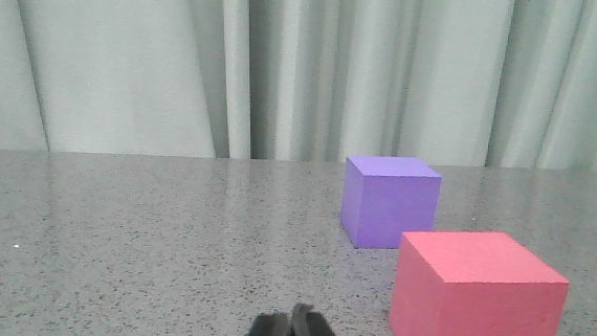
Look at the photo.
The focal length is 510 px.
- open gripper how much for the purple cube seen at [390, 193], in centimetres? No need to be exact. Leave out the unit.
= 8
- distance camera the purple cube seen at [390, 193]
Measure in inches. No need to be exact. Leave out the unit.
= 15
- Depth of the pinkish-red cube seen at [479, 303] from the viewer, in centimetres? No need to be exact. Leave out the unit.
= 23
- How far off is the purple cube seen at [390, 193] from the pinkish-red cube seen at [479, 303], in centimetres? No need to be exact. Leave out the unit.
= 17
